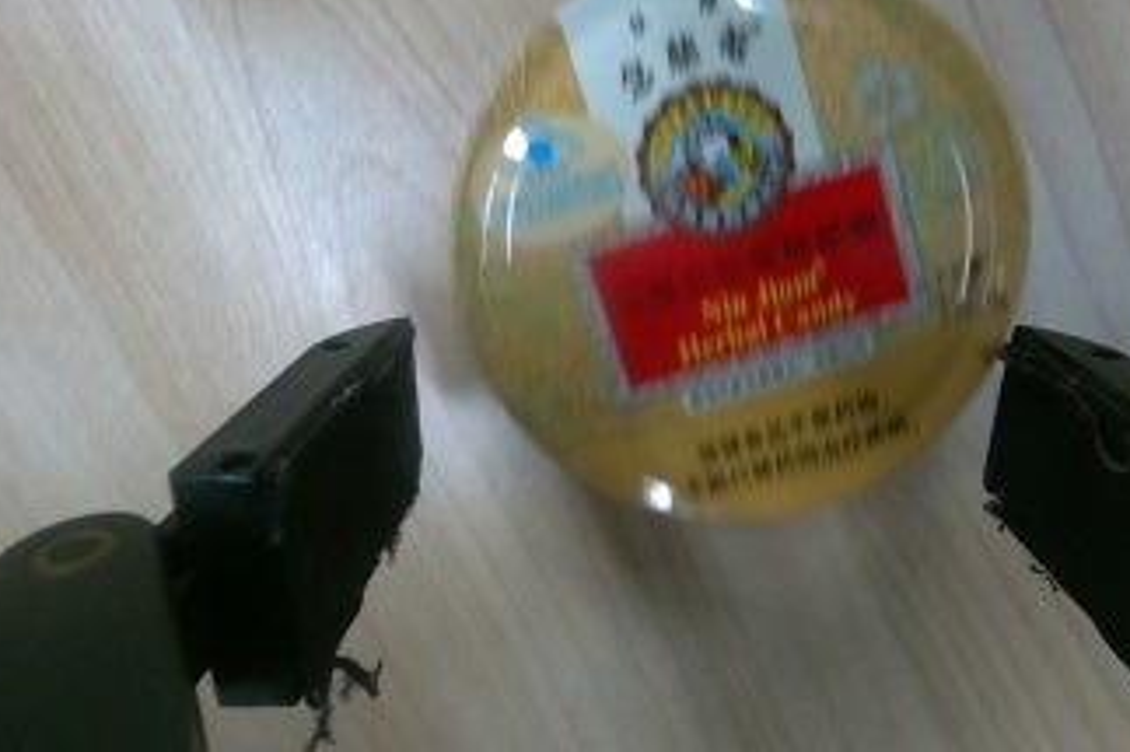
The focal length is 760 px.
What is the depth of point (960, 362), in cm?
9.6
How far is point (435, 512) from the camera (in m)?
0.124
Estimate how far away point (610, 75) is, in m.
0.087
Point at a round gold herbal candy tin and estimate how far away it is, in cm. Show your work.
Location: (746, 218)
Endpoints: (489, 106), (990, 356)
Apparent size = sqrt((990 - 489)^2 + (356 - 106)^2) = 560 px
True size: about 6.9 cm
Depth = focal length * true size / apparent size = 760 * 6.9 / 560 = 9.4 cm
